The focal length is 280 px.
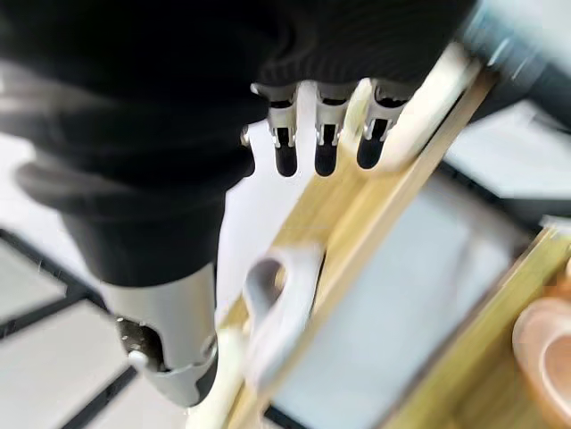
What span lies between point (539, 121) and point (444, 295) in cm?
32.6

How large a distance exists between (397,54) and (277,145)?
97mm

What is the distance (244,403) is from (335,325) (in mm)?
231

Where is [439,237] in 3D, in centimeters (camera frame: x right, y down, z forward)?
(26.9, 1.6, 45.1)

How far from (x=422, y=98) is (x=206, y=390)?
252mm

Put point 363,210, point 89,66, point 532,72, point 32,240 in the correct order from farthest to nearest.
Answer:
point 32,240 > point 363,210 > point 532,72 > point 89,66

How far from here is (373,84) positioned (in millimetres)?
101

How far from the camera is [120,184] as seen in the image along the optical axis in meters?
0.048

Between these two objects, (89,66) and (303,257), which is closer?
(89,66)

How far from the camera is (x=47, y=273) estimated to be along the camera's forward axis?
0.549 meters

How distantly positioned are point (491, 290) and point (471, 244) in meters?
0.082

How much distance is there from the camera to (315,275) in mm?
315

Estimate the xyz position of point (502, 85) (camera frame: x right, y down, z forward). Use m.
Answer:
(0.172, -0.106, 0.207)

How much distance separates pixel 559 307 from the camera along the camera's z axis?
14.82 inches

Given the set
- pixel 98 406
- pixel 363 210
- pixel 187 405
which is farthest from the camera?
pixel 98 406

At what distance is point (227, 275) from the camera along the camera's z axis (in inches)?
21.45

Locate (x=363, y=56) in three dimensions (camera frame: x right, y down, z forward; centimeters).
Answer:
(2.1, -3.9, 6.5)

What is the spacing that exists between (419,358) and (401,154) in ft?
1.319

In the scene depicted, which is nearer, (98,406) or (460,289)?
(98,406)

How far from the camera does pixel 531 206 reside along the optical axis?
0.371m

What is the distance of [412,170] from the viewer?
0.234m

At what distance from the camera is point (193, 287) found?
0.213 feet
